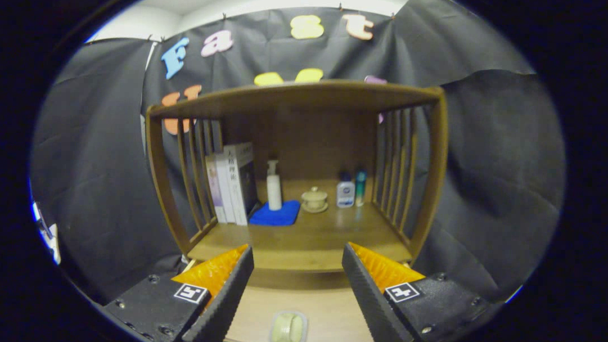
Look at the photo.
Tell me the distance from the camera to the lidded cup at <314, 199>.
55.7 cm
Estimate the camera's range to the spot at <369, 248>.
37.2 cm
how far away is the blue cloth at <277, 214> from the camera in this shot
54.2 cm
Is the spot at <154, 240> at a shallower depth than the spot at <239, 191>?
nope
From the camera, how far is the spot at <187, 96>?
82.2 cm
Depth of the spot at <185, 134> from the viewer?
82.6 cm
